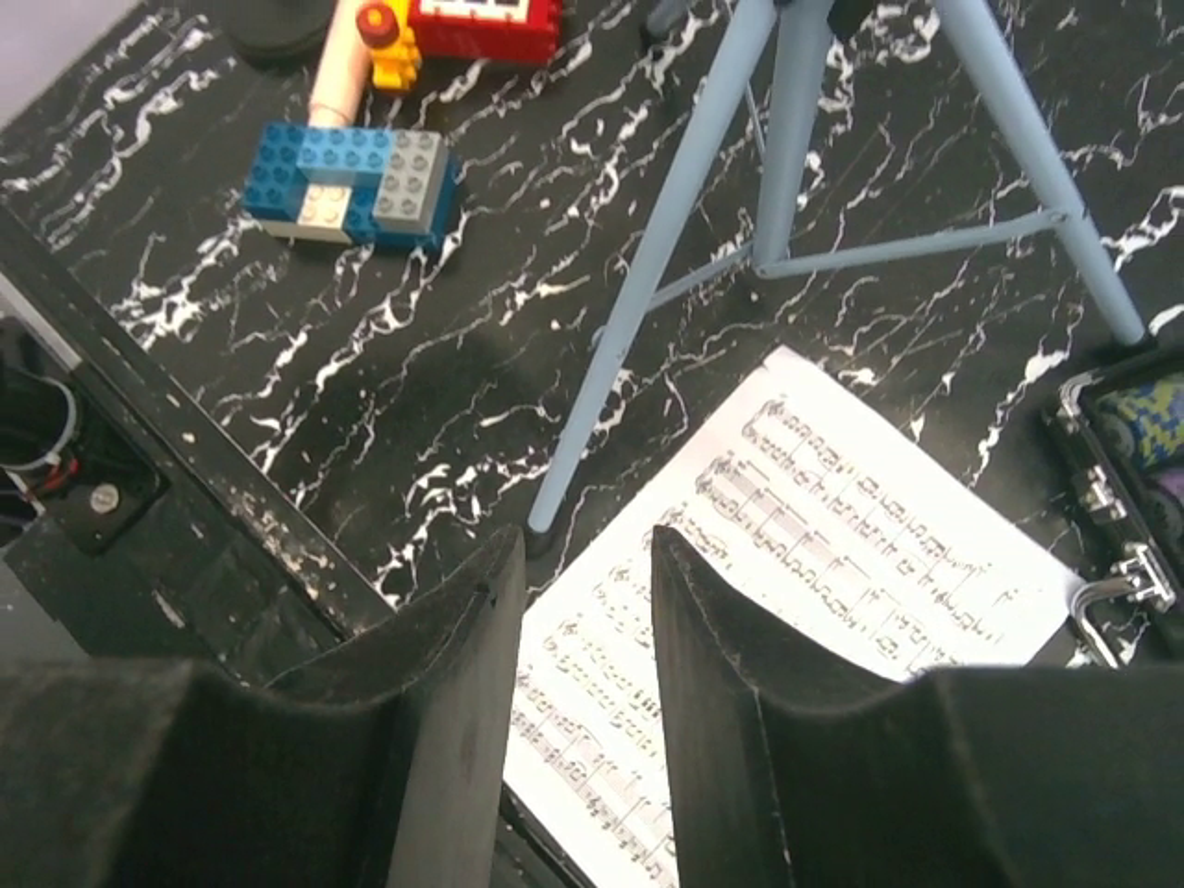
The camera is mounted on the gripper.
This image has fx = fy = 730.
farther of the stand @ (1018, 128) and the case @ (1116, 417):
case
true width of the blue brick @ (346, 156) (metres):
0.036
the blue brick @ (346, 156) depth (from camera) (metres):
0.475
